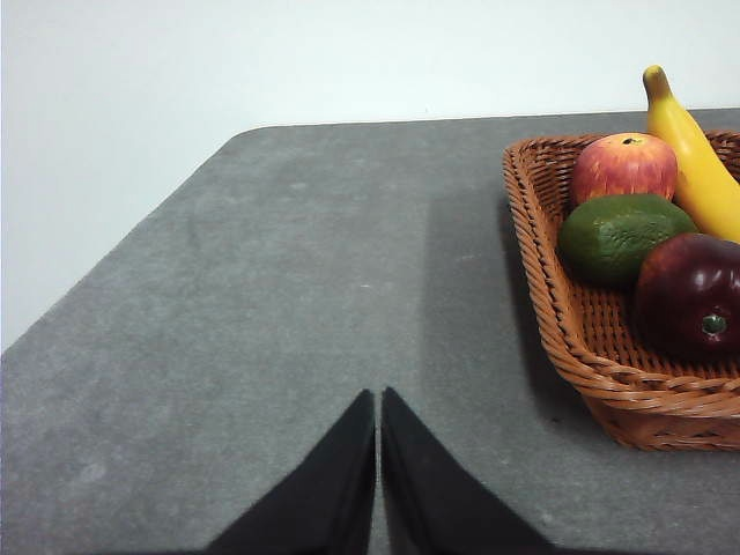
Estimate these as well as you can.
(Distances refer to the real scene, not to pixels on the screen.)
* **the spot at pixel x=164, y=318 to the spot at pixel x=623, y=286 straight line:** 30 cm
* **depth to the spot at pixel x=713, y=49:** 64 cm
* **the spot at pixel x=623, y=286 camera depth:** 32 cm
